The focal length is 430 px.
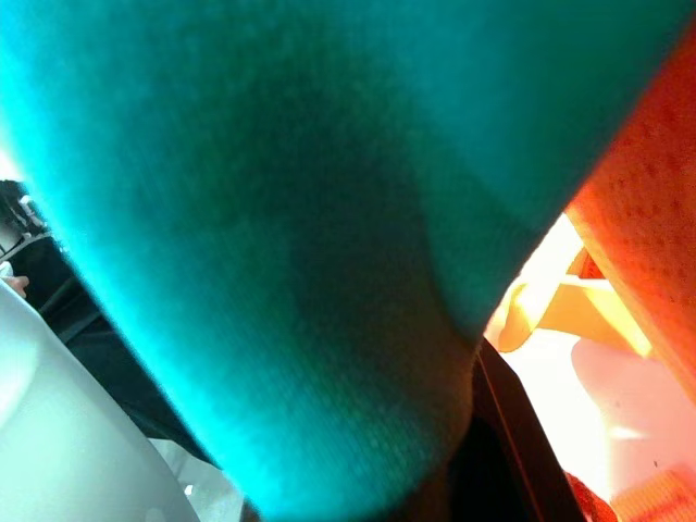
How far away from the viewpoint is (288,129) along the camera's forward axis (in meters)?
0.051

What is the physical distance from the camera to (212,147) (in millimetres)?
49

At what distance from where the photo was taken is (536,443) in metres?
0.062

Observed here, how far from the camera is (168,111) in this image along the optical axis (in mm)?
47

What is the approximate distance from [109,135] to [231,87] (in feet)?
0.047

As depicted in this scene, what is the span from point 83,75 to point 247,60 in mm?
17

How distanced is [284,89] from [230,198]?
0.047 feet

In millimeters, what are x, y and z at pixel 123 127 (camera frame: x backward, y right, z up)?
(-47, -24, 15)

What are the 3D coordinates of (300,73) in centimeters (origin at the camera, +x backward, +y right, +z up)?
(-5.0, -0.5, 2.2)

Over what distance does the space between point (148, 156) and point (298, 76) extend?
0.019 m

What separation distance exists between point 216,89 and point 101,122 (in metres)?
0.013

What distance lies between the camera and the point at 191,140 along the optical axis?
48 mm

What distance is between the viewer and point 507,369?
7.0cm

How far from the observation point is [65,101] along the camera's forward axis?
0.045 metres

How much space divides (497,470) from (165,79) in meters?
0.065

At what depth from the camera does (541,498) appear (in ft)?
0.185

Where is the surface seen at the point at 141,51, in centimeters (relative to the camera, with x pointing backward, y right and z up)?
(-4.5, -2.1, 2.2)

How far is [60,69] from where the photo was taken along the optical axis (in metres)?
0.044
